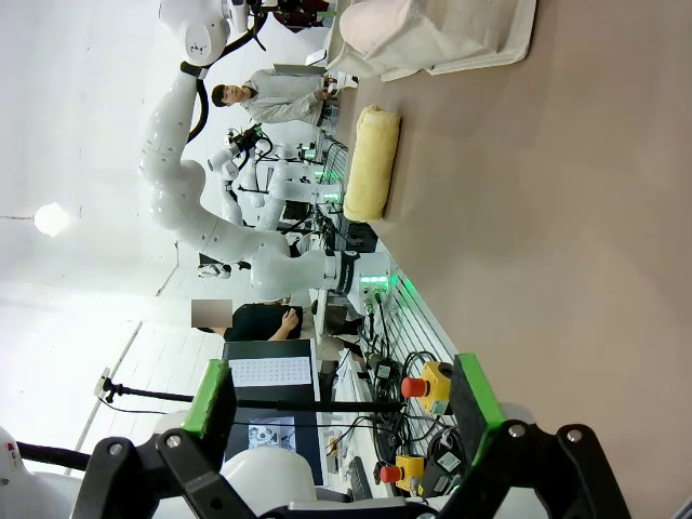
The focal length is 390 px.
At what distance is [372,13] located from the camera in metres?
0.376

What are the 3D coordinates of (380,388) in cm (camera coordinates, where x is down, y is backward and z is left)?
(33.1, -103.2, -9.0)

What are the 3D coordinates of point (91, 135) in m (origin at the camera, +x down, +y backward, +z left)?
(-1.565, -3.817, 3.051)

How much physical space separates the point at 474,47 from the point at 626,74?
171 mm

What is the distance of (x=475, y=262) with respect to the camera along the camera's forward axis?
408 millimetres

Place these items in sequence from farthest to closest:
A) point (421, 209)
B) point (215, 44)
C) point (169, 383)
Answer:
point (169, 383), point (215, 44), point (421, 209)

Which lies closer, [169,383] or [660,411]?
[660,411]

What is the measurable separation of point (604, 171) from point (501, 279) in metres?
0.155

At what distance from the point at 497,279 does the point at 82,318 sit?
165.28 inches

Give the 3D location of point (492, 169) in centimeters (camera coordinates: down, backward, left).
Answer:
(-10.3, -38.7, -15.3)

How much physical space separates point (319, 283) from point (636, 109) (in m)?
0.954

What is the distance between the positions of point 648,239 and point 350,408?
0.719 meters

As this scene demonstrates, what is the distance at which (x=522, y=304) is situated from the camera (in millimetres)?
319

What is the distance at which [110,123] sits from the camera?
3857 millimetres

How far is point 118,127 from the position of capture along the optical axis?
390.4 cm

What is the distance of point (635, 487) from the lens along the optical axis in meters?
0.165

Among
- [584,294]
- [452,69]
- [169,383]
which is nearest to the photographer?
[584,294]

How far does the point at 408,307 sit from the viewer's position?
0.957 meters

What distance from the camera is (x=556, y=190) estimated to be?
0.284m

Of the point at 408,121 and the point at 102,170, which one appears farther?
the point at 102,170

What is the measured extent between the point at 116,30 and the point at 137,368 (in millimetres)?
3865

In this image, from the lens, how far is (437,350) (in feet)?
2.592

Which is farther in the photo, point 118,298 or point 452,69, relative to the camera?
point 118,298
